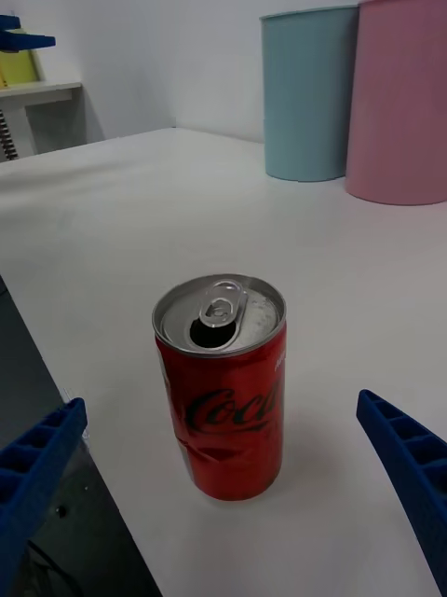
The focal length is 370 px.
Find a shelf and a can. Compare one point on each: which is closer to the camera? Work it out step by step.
Shelf: pixel (36, 89), depth ≈ 148.1 cm
Can: pixel (223, 392), depth ≈ 13.2 cm
Depths: 13.2 < 148.1
Answer: can
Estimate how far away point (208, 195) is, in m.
0.569
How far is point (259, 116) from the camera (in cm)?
82.0
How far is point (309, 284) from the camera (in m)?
0.341
